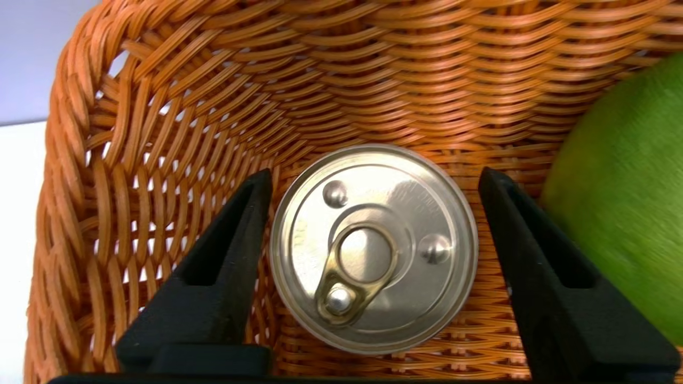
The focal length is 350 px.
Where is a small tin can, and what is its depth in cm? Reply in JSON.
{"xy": [375, 244], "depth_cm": 11.3}
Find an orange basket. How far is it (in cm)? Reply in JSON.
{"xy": [257, 84], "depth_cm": 12.1}
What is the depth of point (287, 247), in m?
0.116
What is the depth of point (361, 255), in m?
0.113
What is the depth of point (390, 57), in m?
0.111
